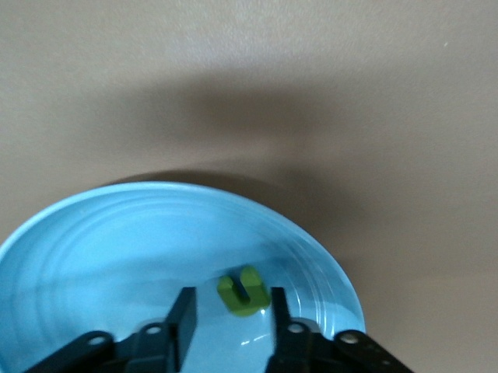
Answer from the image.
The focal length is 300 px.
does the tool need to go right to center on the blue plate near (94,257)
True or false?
False
